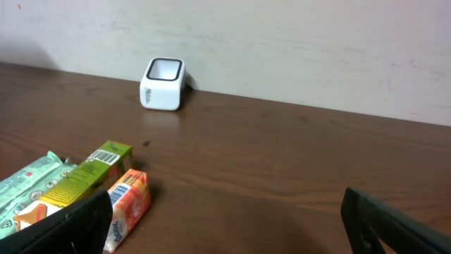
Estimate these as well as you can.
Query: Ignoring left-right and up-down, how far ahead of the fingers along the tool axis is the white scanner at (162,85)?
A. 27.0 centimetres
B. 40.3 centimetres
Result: B
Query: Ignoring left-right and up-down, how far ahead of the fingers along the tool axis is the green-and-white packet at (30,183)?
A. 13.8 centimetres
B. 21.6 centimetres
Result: A
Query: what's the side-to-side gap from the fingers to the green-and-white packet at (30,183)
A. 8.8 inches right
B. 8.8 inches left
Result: B
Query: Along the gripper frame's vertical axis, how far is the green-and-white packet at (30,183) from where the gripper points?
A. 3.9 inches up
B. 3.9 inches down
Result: B
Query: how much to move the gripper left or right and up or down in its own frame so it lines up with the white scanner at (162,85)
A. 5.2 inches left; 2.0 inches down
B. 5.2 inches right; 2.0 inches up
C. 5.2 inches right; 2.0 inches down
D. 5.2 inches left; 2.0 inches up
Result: A
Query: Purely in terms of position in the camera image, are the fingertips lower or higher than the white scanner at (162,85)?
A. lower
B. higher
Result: A
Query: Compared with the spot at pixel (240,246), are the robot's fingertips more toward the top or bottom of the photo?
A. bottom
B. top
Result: B
